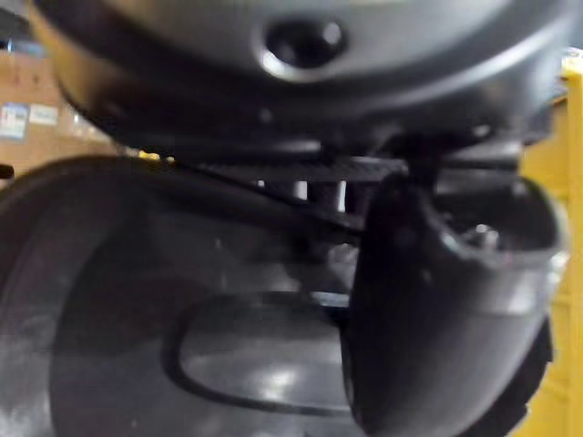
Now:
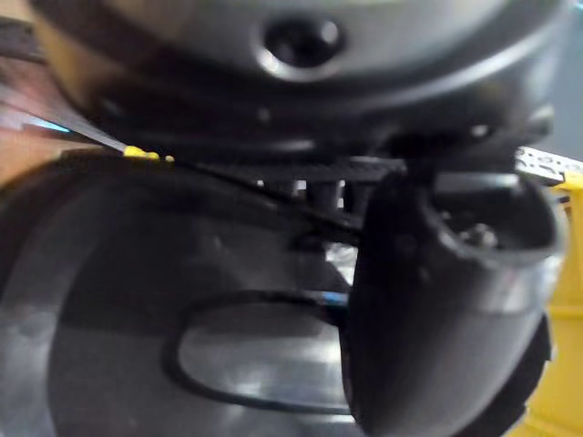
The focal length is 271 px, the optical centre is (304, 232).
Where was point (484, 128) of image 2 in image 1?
on the gripper
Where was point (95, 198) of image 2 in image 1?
on the gripper
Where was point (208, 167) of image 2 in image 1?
on the gripper
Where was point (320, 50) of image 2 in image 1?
on the gripper
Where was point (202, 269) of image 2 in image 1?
moved
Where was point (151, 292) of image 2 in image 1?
moved
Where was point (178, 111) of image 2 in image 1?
on the gripper
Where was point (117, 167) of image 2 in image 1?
on the gripper
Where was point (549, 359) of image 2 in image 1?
on the gripper
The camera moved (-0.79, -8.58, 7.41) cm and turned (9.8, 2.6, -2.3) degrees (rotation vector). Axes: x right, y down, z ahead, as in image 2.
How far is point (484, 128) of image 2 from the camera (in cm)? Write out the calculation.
In image 1: it moves with the camera, so can't triangulate
Depth ≈ 5.0 cm
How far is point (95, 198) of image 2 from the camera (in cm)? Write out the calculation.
In image 1: it moves with the camera, so can't triangulate
Depth ≈ 7.3 cm
